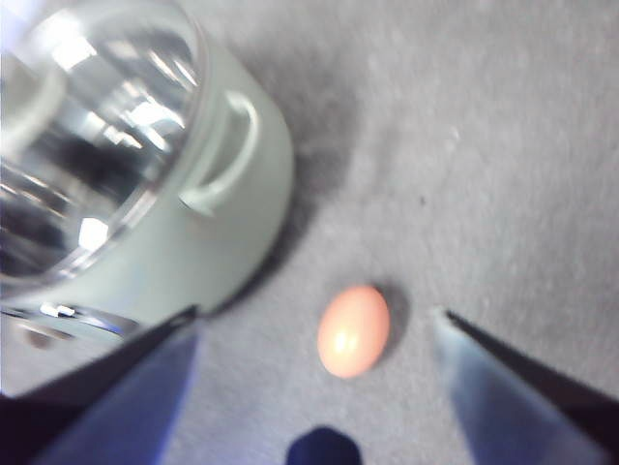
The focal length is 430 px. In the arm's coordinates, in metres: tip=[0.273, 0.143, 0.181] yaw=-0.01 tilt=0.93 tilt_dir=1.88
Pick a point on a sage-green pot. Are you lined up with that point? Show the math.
Sage-green pot: pixel (226, 198)
Where the gripper would land if it went straight down: (419, 393)
Gap right in the picture ~ -0.085 m
Gap up in the picture ~ 0.101 m
Picture right, in the arm's axes = (cos(yaw), sin(yaw)) = (cos(-0.01), sin(-0.01)) = (1.000, -0.010)
Picture up, in the arm's axes = (-sin(yaw), cos(yaw)) = (0.010, 1.000)
Move = gap right * picture right + gap up * picture up = -0.085 * (1.000, -0.010) + 0.101 * (0.010, 1.000) = (-0.084, 0.102) m
Target = tip + move = (0.273, 0.143) + (-0.084, 0.102) = (0.189, 0.245) m
Distance to move = sqrt((-0.084)**2 + 0.102**2) = 0.132 m
Lined up (within 0.02 m)? 0.132 >= 0.02, so no
